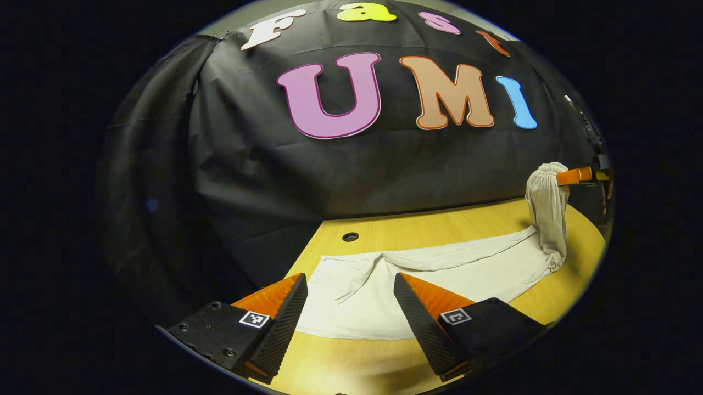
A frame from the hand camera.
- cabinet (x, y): not in frame
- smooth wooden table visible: yes
